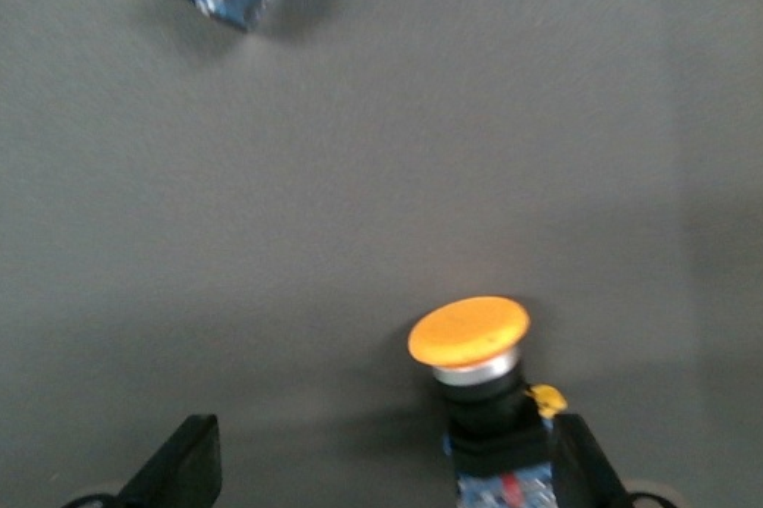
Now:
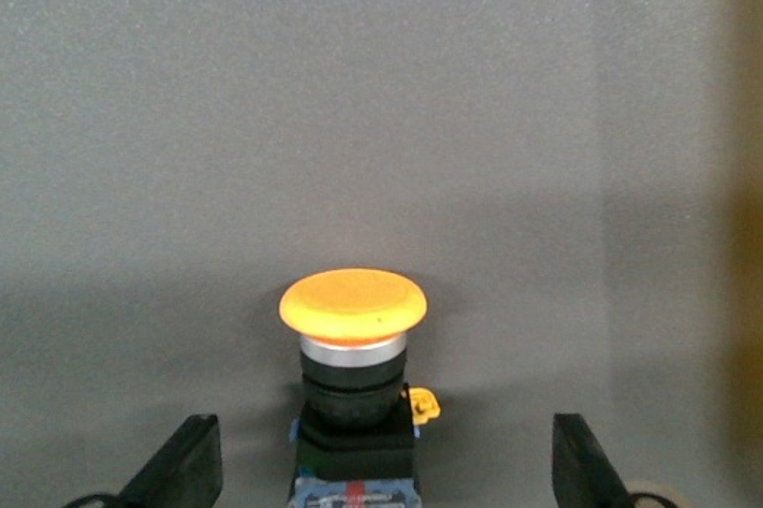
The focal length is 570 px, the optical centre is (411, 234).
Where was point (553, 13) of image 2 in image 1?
[631, 71]
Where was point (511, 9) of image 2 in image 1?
[594, 71]
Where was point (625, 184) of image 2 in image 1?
[703, 211]
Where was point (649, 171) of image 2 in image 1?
[724, 199]
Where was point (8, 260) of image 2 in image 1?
[192, 301]
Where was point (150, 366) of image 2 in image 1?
[303, 384]
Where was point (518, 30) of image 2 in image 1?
[601, 87]
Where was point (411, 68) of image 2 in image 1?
[511, 126]
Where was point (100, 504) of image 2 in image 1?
on the gripper
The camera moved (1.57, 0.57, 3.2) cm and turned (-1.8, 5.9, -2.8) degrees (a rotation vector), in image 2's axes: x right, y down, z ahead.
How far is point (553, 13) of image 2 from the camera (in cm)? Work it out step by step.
Match in image 1: (631, 71)
Lens distortion: small
Without the rotation = (631, 71) rotated by (1.8, -5.9, 2.8) degrees = (575, 67)
Parallax in y = 67 - 13 = 54 px
Pixels from centre = 67 - 234 = -167 px
Depth = (focal length * move down - pixels from centre * move ahead) / parallax = (570 * 0.57 - (-167) * 3.2) / 54 = (324.9 - (-534.4)) / 54 = 859.3 / 54 = 15.9 cm
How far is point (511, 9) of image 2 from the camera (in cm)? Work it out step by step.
Match in image 1: (594, 71)
Lens distortion: small
Without the rotation = (594, 71) rotated by (1.8, -5.9, 2.8) degrees = (540, 64)
Parallax in y = 64 - 9 = 55 px
Pixels from centre = 64 - 234 = -170 px
Depth = (focal length * move down - pixels from centre * move ahead) / parallax = (570 * 0.57 - (-170) * 3.2) / 55 = (324.9 - (-544)) / 55 = 868.9 / 55 = 15.8 cm
